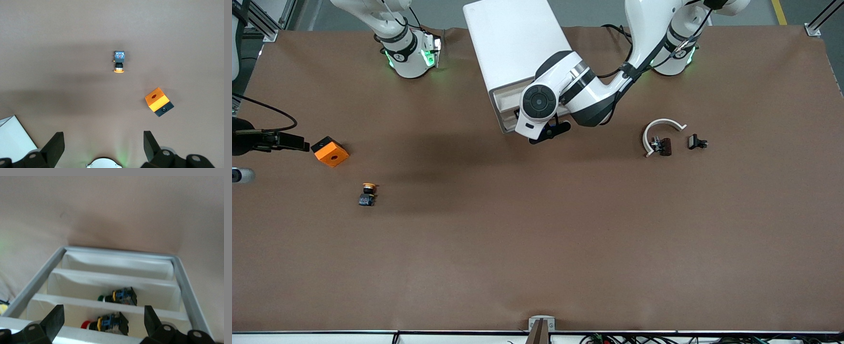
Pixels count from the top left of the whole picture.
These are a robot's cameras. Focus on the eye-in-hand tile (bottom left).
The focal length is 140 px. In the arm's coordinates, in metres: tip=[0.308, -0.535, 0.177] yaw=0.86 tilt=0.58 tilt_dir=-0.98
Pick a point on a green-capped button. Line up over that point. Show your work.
Green-capped button: pixel (119, 296)
Where the gripper would land: (121, 240)
Error right in the picture ≈ 0.008 m
Error up in the picture ≈ -0.069 m
Picture right, in the arm's axes = (cos(yaw), sin(yaw)) = (cos(0.86), sin(0.86)) = (0.652, 0.758)
Picture up, in the arm's axes = (-sin(yaw), cos(yaw)) = (-0.758, 0.652)
Move = error right × picture right + error up × picture up = 0.008 × (0.652, 0.758) + (-0.069) × (-0.758, 0.652) = (0.058, -0.039) m
New position = tip + move = (0.308, -0.535) + (0.058, -0.039) = (0.366, -0.574) m
Distance to move = √(0.058² + (-0.039)²) = 0.070 m
Lined up before the move (within 0.02 m)? 0.070 ≥ 0.02, so no
